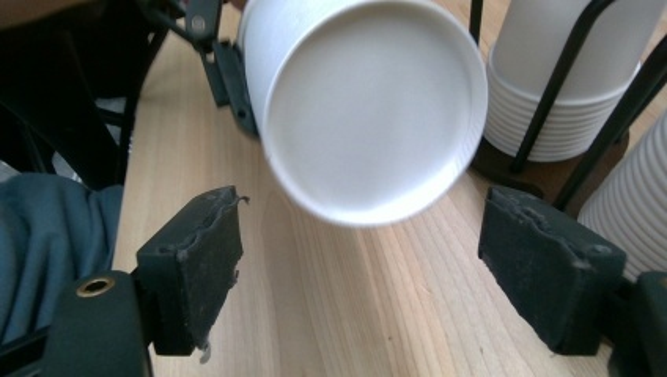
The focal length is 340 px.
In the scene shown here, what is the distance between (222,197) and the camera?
88 mm

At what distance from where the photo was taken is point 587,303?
64 millimetres

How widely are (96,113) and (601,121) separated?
49.1 centimetres

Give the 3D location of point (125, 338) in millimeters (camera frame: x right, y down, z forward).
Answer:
(-32, 23, 52)

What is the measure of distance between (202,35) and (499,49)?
6.15 inches

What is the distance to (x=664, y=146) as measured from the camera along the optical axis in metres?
0.126

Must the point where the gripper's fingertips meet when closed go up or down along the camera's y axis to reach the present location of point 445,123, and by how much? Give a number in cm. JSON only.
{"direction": "up", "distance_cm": 2.9}

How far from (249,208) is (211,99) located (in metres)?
0.141

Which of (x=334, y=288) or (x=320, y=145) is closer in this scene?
(x=320, y=145)

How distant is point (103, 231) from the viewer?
284 mm

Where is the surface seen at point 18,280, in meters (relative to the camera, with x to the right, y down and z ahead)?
(-0.205, 0.060, 0.222)

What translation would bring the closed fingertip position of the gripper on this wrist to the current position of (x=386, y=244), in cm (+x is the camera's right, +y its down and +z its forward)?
(2.5, 2.7, 10.5)

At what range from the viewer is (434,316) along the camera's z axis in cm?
18.9

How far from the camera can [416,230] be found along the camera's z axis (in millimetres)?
218

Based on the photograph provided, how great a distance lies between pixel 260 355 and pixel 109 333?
160mm

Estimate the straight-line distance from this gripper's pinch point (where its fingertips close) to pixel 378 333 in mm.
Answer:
107

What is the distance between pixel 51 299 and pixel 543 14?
33.2 centimetres

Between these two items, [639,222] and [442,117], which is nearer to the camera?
[442,117]

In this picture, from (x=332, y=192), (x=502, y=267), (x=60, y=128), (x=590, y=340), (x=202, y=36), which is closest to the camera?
(x=590, y=340)

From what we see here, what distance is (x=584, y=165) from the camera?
15.5 centimetres

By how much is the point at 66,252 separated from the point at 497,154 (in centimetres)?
31.4

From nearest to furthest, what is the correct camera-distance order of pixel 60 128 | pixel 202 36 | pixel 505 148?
pixel 202 36 < pixel 505 148 < pixel 60 128

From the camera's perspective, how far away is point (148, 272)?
2.52 inches

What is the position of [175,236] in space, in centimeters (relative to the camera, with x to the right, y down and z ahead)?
(-3.2, 1.0, 6.9)

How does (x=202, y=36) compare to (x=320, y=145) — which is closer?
(x=320, y=145)

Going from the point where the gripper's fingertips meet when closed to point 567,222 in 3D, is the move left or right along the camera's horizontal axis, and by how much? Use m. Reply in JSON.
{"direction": "right", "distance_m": 0.043}

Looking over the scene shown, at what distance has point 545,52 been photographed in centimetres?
16.4
